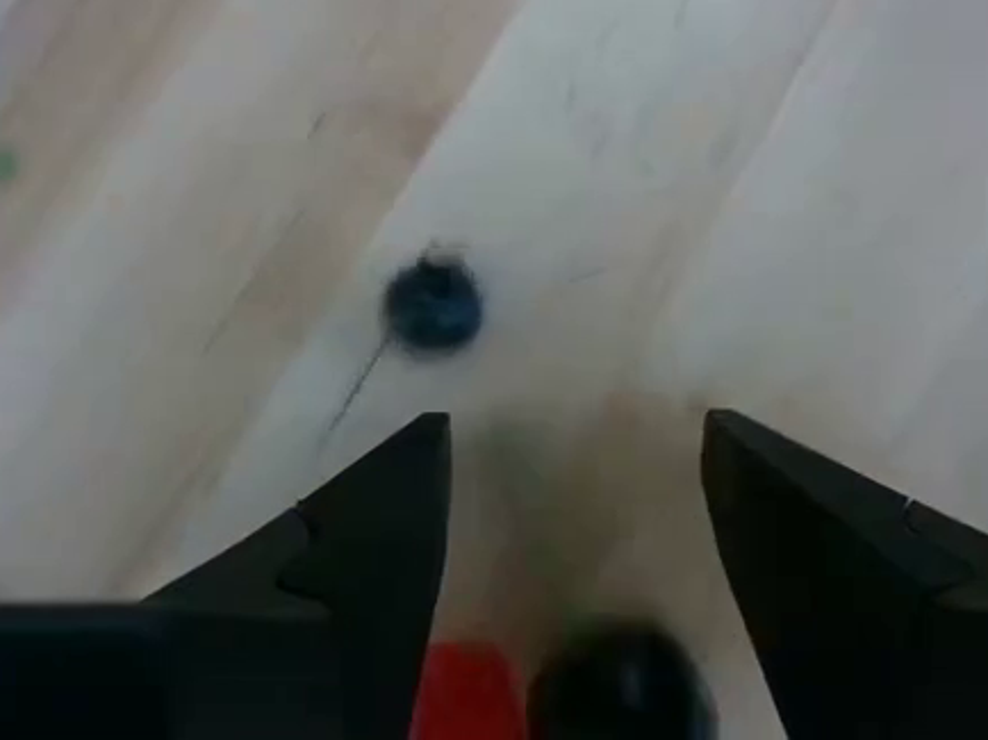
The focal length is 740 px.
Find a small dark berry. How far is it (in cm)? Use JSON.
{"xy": [431, 306], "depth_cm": 10.8}
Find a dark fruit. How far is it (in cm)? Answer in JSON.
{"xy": [622, 684], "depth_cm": 10.0}
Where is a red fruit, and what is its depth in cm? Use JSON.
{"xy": [463, 697], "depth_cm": 10.3}
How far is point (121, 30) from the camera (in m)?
0.120
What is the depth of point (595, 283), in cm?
11.4
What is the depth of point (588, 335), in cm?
11.2
